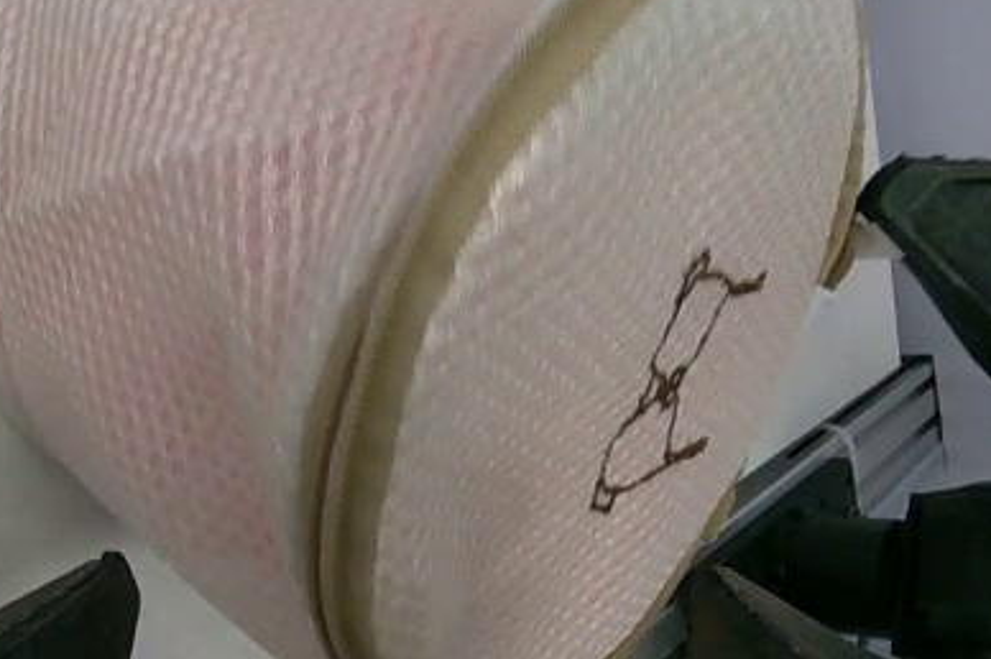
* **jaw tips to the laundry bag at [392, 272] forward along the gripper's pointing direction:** 1.6 cm
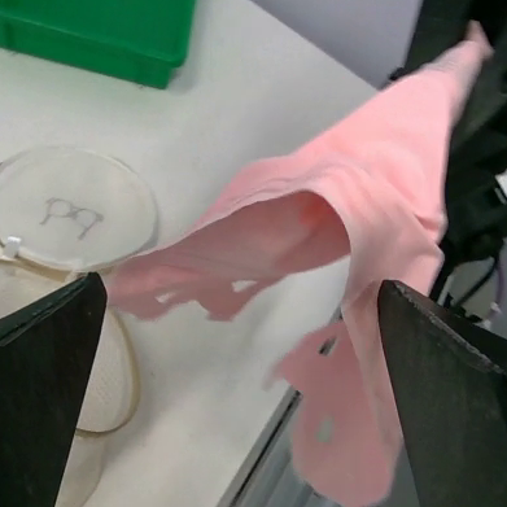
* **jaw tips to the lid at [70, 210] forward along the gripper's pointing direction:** 25.0 cm
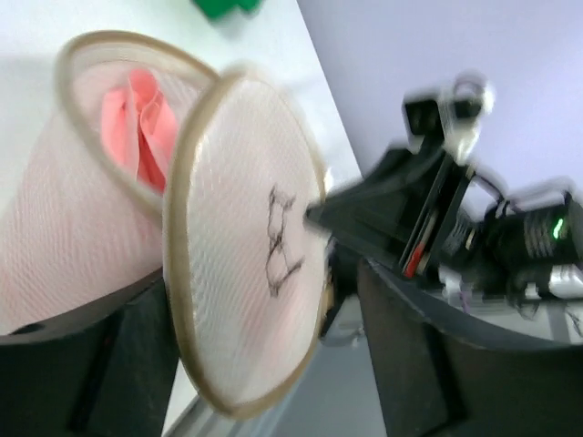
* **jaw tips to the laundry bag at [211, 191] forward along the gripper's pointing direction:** 0.7 cm
